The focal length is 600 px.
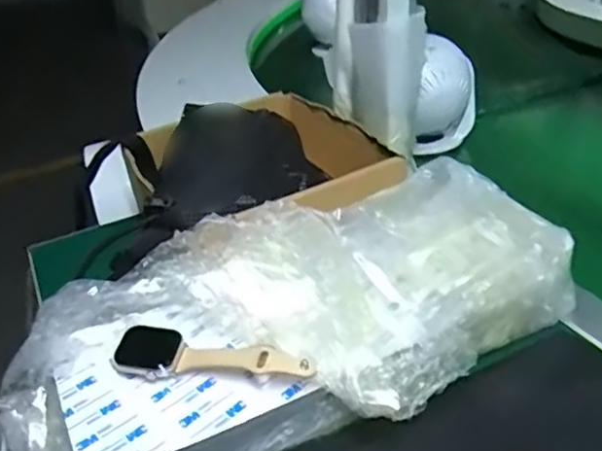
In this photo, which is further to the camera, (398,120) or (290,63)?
(290,63)

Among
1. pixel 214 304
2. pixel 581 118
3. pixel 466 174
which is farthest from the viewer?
pixel 581 118

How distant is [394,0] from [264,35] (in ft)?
2.359

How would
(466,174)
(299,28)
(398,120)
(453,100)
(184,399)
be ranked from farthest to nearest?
(299,28), (453,100), (398,120), (466,174), (184,399)

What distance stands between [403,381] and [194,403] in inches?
4.93

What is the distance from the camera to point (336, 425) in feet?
1.250

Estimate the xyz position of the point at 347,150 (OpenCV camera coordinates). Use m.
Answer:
(0.058, -0.094, 0.767)

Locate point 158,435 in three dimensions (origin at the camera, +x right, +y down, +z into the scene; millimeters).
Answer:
(-82, 121, 343)

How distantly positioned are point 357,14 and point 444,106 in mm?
175

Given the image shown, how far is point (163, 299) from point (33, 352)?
0.094m

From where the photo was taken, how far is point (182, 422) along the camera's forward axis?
13.84 inches

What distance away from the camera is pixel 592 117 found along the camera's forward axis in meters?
0.972

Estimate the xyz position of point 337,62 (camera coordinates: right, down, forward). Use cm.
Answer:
(3.6, -16.4, 61.2)

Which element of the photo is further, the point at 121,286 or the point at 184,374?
the point at 121,286

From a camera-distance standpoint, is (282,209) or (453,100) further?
(453,100)

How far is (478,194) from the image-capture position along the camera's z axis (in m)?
0.473

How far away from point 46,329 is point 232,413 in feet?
0.484

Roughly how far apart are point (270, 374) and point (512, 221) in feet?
0.661

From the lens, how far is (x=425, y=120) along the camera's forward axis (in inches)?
27.60

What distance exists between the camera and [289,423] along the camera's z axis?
1.198 feet

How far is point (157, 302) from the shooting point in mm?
420

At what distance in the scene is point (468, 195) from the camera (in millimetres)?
473

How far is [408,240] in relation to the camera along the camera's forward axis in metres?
0.458
